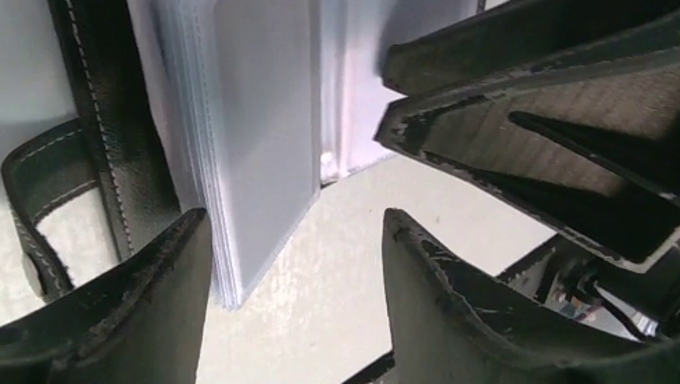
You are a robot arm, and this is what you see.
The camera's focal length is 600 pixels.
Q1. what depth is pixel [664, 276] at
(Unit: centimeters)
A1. Depth: 49.0 cm.

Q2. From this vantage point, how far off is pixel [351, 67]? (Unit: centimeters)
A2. About 19.2 cm from the camera.

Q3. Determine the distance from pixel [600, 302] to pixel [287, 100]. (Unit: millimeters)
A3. The distance is about 459 mm.

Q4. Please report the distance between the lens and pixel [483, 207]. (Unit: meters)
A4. About 0.340 m.

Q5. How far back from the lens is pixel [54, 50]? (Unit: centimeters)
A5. It's roughly 13.0 cm from the lens.

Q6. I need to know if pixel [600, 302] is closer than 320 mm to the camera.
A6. No.

